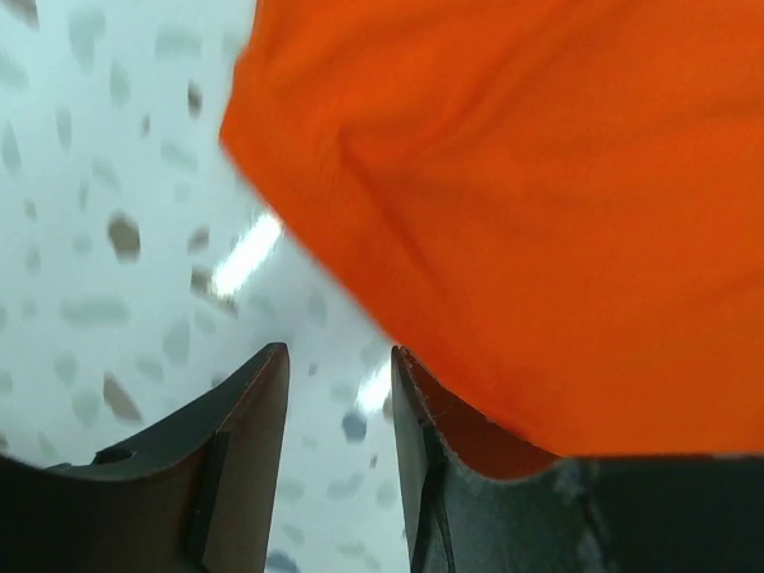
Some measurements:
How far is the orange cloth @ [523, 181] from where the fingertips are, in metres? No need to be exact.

My estimate: 0.11 metres.

